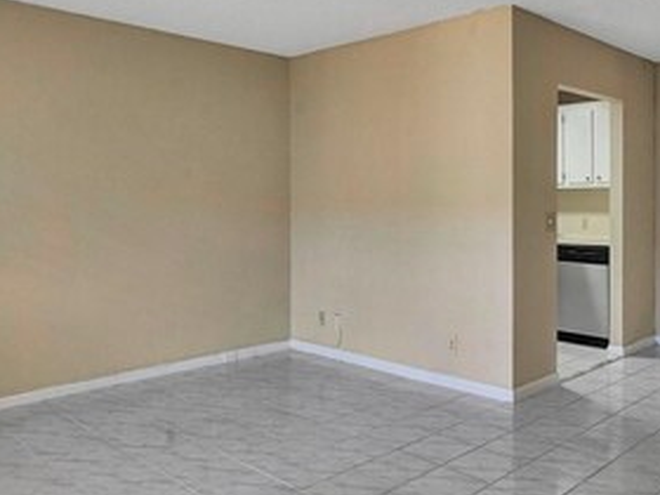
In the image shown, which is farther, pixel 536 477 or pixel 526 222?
pixel 526 222

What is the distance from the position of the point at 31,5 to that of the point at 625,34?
161 inches

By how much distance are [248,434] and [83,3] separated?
2909 millimetres

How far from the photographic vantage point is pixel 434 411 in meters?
4.29

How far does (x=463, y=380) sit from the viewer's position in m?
4.67

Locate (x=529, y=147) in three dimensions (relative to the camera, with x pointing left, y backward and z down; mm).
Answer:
(-1322, -4336, -663)

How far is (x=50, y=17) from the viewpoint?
15.7ft

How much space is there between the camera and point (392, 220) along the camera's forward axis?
5.16m

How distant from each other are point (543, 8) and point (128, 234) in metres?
3.30

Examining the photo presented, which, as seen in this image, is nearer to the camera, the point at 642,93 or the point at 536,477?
the point at 536,477

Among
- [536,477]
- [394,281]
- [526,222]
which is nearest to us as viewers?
[536,477]

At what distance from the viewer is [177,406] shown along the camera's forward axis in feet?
15.4

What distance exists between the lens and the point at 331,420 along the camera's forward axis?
422 cm

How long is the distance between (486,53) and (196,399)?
2975 millimetres

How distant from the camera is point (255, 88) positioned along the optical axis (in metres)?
5.88

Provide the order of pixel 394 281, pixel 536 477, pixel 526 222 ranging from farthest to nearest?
1. pixel 394 281
2. pixel 526 222
3. pixel 536 477

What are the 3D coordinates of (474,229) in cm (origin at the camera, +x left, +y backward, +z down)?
(-99, -451, -12)

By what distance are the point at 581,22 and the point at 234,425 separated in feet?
11.4

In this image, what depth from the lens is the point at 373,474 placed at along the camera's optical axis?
337 cm

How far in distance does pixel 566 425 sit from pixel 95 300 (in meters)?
3.25

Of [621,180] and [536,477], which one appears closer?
[536,477]

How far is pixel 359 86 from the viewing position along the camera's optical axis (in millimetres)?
5390

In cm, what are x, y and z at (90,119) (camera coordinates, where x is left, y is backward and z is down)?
(159, -499, -90)
